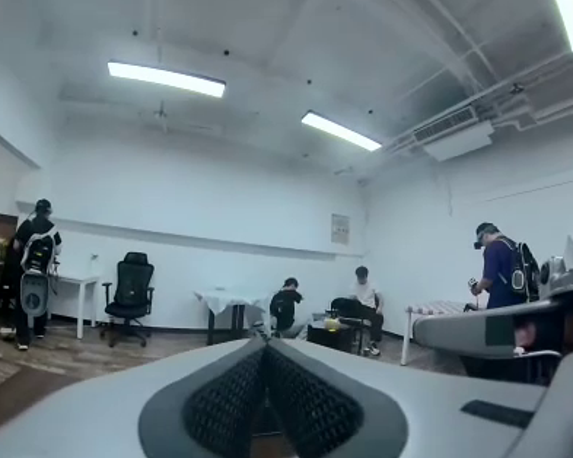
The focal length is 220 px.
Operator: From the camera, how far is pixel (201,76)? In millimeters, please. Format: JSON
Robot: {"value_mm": 2002}
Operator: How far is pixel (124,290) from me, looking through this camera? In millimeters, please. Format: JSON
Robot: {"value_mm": 2619}
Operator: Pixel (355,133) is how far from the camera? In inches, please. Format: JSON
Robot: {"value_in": 113.3}
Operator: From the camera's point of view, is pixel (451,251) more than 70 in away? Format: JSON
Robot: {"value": true}
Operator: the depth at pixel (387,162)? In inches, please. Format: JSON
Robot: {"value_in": 180.1}
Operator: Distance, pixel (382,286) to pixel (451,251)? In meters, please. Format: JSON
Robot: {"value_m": 1.552}
